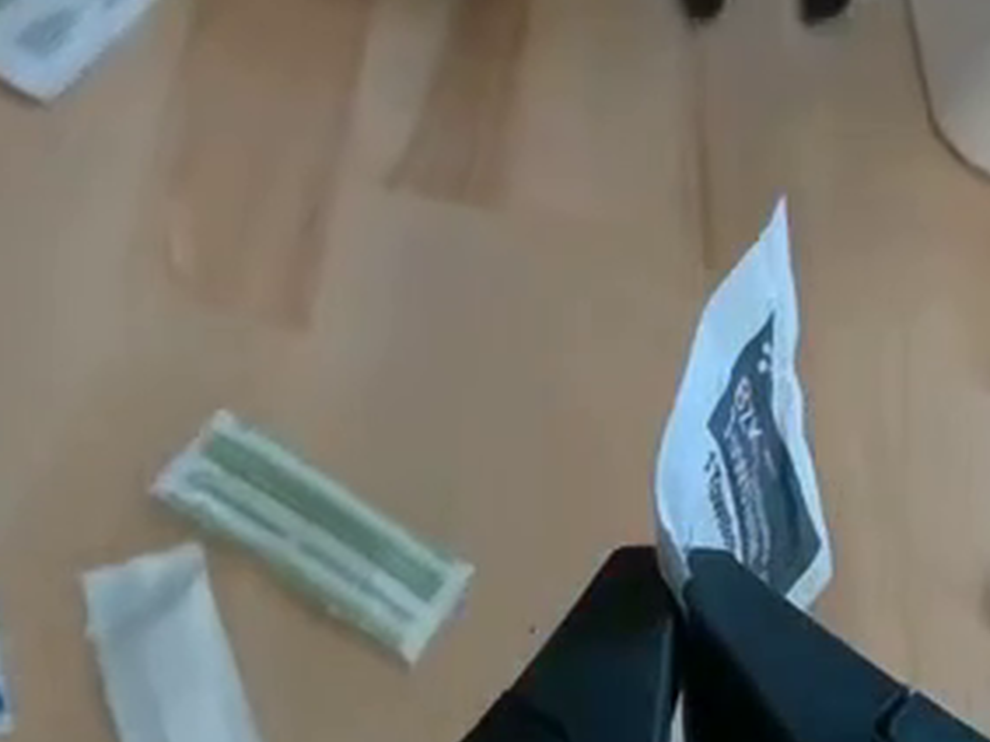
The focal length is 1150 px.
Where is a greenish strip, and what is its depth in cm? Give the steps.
Position in the image: (302, 551)
Edge pixels: (183, 450), (445, 618)
Size in the image = √((445 − 183)² + (618 − 450)²) = 311 px
Real size ≈ 6.1 cm
Distance = focal length × real size / size in the image = 1150 × 6.1 / 311 = 22.6 cm
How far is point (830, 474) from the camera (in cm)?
28.0
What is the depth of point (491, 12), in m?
0.328
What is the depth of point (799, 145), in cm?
34.5
